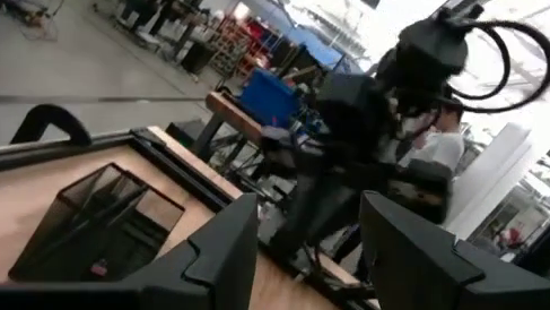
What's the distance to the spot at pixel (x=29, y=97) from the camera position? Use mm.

2553mm

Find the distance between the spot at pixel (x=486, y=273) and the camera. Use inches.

2.4in

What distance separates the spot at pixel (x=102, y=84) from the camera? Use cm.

362.6cm

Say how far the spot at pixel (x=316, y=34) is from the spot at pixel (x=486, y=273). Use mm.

5302mm

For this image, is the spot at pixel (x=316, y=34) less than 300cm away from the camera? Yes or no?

No

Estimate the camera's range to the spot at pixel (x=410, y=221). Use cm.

8.5cm

